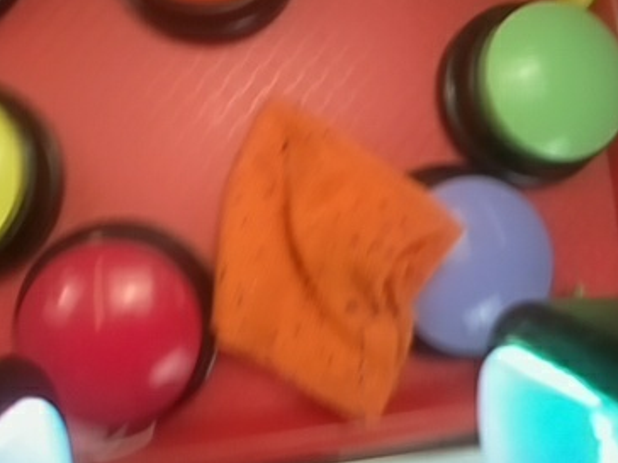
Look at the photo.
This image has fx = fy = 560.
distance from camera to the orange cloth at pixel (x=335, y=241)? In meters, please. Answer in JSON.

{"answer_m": 0.22}

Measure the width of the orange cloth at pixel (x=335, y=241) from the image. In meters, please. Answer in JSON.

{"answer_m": 0.09}

